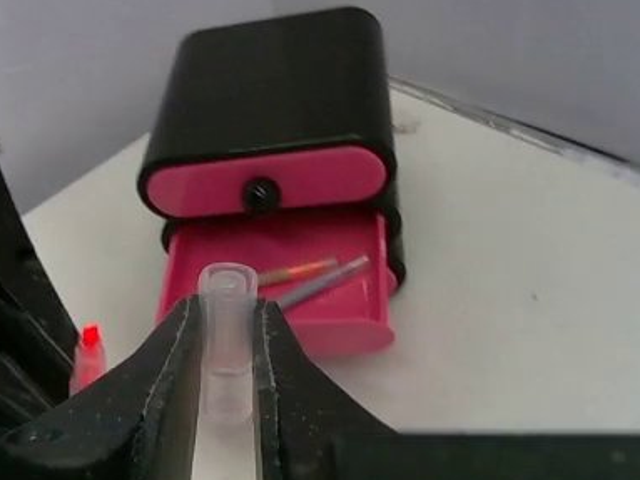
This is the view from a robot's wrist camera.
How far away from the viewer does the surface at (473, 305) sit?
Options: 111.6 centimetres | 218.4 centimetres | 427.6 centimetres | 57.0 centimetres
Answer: 57.0 centimetres
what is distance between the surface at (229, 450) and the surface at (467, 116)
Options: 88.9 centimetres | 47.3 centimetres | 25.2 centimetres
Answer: 47.3 centimetres
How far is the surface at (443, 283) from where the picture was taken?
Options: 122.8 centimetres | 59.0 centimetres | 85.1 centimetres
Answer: 59.0 centimetres
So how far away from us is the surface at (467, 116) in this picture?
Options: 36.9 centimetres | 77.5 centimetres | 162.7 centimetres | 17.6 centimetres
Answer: 77.5 centimetres
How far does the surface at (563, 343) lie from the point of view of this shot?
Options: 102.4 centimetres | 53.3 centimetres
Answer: 53.3 centimetres
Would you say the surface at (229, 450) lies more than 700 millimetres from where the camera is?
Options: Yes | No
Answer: No
